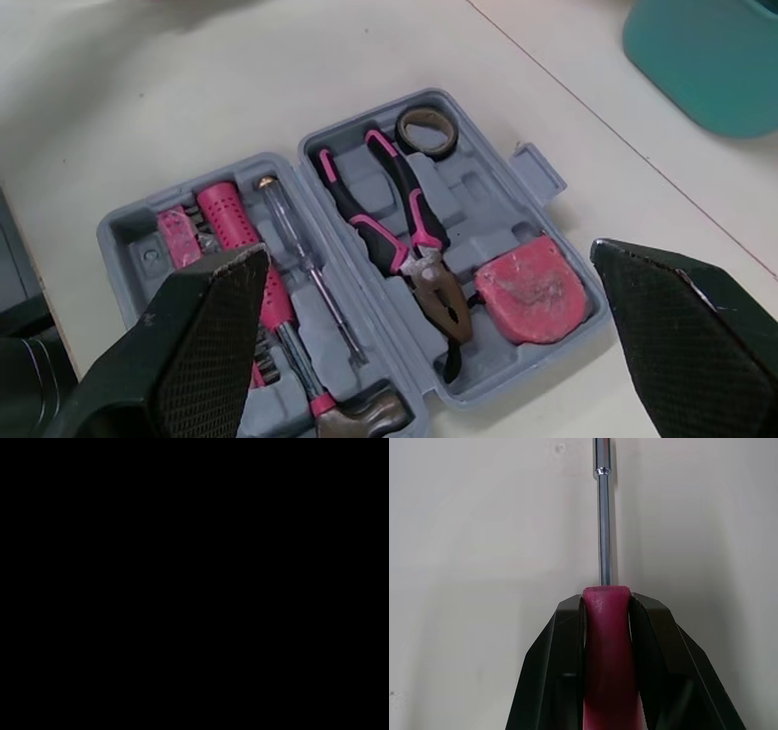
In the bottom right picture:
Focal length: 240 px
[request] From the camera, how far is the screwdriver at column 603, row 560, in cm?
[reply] 10.6 cm
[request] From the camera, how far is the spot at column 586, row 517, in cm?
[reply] 11.4 cm
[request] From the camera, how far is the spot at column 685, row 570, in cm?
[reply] 10.9 cm
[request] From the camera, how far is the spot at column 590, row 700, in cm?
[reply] 7.7 cm
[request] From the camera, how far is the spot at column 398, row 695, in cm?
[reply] 9.9 cm
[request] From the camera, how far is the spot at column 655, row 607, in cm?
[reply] 7.5 cm
